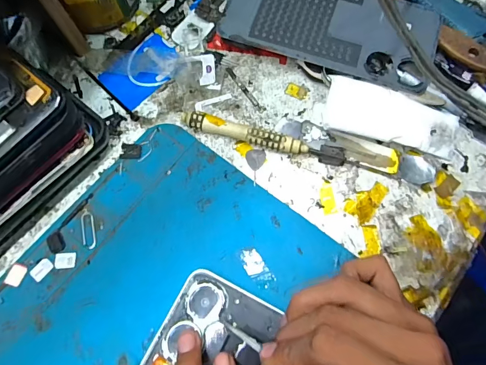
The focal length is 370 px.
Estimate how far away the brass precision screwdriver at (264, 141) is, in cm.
26.7
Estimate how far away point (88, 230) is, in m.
0.242
